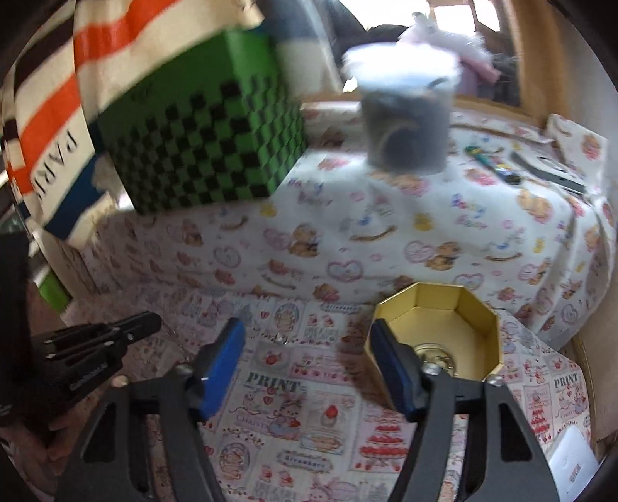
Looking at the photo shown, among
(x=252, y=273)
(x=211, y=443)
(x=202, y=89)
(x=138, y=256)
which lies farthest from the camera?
(x=138, y=256)

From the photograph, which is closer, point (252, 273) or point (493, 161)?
point (493, 161)

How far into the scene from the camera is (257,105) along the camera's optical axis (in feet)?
0.448

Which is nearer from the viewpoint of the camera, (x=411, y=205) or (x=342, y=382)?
(x=411, y=205)

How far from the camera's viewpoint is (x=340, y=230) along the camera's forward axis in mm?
202

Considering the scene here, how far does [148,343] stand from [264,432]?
191mm

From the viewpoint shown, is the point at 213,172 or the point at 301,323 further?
the point at 301,323

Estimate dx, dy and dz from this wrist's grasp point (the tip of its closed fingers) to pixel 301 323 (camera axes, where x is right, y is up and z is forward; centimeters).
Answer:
(-0.7, -3.2, 12.2)

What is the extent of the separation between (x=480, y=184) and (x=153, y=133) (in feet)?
0.879

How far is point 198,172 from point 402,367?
7.33 inches

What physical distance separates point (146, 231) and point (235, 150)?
0.685ft

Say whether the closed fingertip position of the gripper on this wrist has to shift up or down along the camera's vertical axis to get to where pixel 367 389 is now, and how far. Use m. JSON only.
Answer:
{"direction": "down", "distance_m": 0.078}

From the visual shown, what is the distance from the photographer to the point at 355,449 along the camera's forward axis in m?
0.141

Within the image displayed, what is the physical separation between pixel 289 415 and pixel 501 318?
0.827ft

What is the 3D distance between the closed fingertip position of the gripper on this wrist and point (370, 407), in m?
0.110

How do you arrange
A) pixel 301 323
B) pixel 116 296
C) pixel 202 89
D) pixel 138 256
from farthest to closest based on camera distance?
pixel 116 296 → pixel 138 256 → pixel 301 323 → pixel 202 89

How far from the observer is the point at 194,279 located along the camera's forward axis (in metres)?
0.306

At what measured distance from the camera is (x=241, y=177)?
163 mm

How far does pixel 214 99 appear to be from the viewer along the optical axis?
120 millimetres

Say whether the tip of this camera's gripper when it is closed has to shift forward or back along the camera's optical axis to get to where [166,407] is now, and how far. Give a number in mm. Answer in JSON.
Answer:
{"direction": "back", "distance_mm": 76}

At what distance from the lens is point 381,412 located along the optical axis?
0.533ft

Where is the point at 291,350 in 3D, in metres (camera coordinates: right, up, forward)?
(-0.016, -0.091, 0.227)

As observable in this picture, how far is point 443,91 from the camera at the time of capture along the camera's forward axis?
0.384 feet

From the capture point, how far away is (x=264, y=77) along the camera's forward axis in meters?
0.137

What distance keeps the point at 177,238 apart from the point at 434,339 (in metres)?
0.309

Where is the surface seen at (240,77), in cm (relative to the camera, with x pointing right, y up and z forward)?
(-4.2, 11.5, 11.1)

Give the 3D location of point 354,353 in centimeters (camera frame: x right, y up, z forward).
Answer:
(4.6, -9.1, 21.4)
